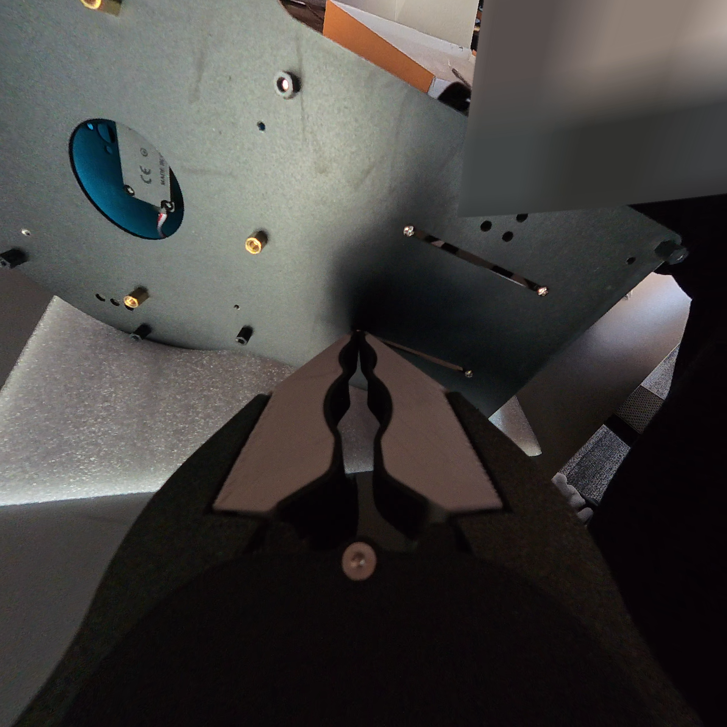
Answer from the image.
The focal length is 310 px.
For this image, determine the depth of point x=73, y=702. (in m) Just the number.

0.038

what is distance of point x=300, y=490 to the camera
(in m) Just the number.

0.067

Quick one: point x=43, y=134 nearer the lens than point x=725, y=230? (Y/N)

Y

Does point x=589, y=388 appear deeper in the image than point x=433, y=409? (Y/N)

Y

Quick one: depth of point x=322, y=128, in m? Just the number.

0.096

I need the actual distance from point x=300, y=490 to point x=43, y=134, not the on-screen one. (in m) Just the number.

0.143

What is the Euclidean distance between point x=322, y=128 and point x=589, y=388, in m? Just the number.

0.279

